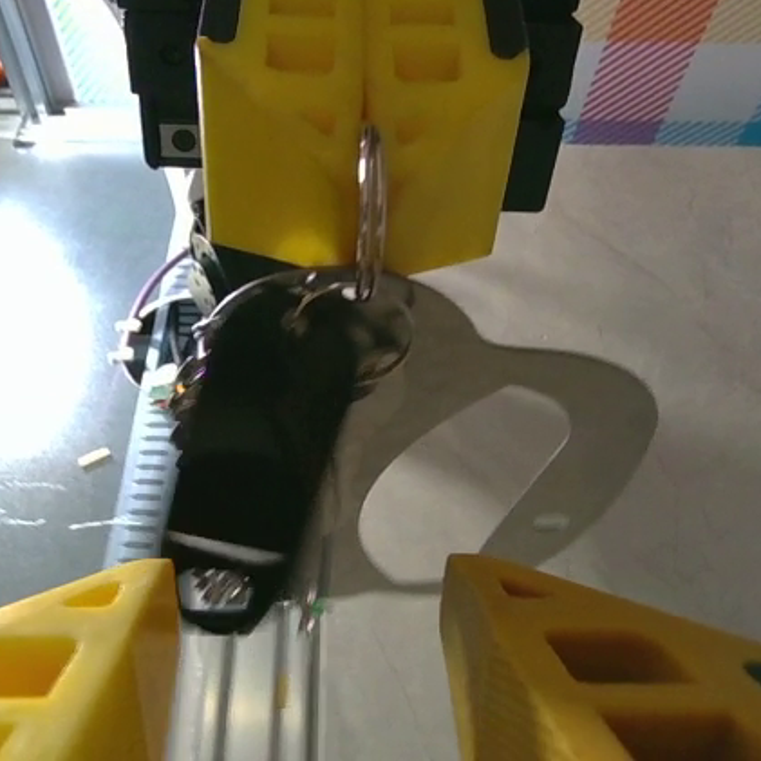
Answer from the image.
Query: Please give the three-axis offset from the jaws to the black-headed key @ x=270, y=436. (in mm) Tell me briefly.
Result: Roughly 5mm left, 19mm up and 10mm forward.
